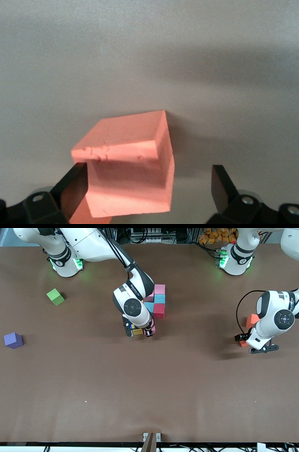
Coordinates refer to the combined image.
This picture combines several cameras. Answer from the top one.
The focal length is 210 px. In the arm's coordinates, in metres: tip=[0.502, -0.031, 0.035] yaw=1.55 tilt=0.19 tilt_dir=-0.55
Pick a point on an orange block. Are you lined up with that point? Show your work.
Orange block: pixel (129, 172)
Spot straight below the gripper: (150, 175)
Gap right in the picture ~ -0.011 m
Gap up in the picture ~ 0.014 m
Picture right, in the arm's axes = (cos(yaw), sin(yaw)) = (cos(1.55), sin(1.55)) = (0.021, 1.000)
Picture up, in the arm's axes = (-sin(yaw), cos(yaw)) = (-1.000, 0.021)
Move = gap right * picture right + gap up * picture up = -0.011 * (0.021, 1.000) + 0.014 * (-1.000, 0.021) = (-0.014, -0.011) m
New position = tip + move = (0.502, -0.031) + (-0.014, -0.011) = (0.488, -0.042) m
Length of the move = sqrt((-0.014)**2 + (-0.011)**2) = 0.018 m
Lined up (within 0.02 m)? 0.018 < 0.02, so yes
